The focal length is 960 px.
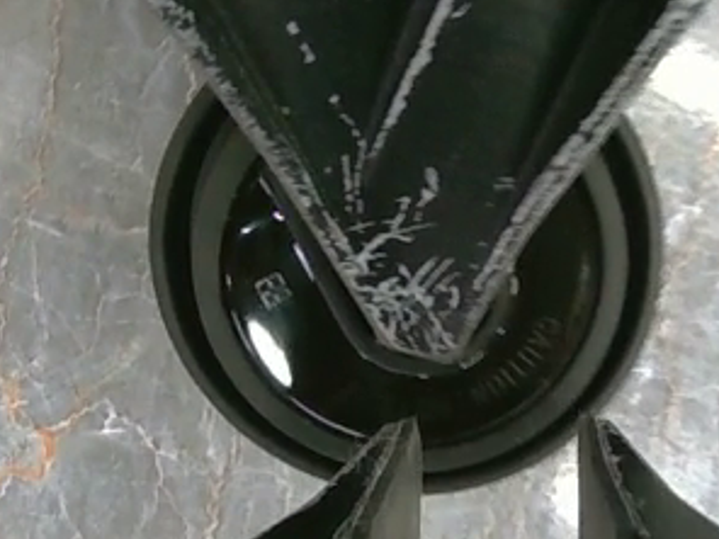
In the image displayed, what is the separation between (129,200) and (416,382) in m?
0.14

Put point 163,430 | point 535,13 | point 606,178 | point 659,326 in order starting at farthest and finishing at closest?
1. point 163,430
2. point 659,326
3. point 606,178
4. point 535,13

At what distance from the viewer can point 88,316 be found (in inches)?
10.83

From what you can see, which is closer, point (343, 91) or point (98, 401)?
point (343, 91)

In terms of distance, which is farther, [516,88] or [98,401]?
[98,401]

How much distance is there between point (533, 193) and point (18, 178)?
18.6cm

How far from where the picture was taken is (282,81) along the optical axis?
0.391 ft

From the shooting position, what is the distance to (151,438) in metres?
0.28

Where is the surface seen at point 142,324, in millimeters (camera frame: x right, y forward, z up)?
(-59, 274, -15)

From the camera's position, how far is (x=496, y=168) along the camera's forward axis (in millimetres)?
124

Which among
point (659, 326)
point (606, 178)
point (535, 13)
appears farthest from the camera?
point (659, 326)

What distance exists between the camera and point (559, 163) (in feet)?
0.40

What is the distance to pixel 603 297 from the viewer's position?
157 millimetres

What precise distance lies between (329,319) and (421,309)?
2.2cm

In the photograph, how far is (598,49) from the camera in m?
0.11

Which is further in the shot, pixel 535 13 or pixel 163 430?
pixel 163 430

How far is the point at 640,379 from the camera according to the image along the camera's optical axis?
10.20 inches

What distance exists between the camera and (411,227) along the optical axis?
13.1cm

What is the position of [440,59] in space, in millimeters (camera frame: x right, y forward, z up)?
(10, 114, 25)

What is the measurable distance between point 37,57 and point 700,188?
17.9 cm

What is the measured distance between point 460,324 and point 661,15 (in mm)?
59

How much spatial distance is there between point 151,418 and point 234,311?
12.7 centimetres

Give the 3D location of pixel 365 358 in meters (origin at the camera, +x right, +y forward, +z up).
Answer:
(0.001, 0.159, -0.015)
